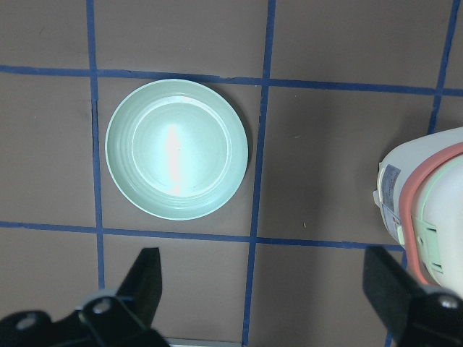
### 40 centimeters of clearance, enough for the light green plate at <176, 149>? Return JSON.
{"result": true}

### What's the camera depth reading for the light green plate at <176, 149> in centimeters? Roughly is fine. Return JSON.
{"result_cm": 49}

